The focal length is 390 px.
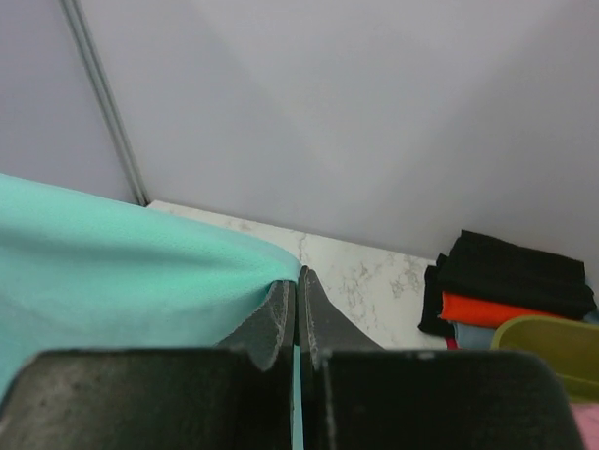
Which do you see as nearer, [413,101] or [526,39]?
[526,39]

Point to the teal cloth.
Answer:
(118,273)

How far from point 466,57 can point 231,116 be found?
0.49 metres

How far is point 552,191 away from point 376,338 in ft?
1.35

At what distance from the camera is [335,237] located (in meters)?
0.94

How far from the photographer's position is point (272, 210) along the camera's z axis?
97.2 centimetres

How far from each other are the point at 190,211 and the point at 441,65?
728 mm

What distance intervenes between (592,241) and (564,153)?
19.0 centimetres

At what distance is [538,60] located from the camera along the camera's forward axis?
57.1 cm

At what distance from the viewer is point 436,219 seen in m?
0.80

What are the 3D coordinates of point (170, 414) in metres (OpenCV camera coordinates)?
(-0.011, 0.015, 0.031)

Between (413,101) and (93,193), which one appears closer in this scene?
(413,101)

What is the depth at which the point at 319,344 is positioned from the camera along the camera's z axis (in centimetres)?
7.9

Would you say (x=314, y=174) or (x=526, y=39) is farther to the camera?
(x=314, y=174)

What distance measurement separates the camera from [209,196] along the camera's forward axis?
103.5 cm

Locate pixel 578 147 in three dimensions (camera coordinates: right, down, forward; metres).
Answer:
(0.457, -0.126, 0.616)

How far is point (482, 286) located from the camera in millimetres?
618

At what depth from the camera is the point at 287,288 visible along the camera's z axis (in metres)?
0.12
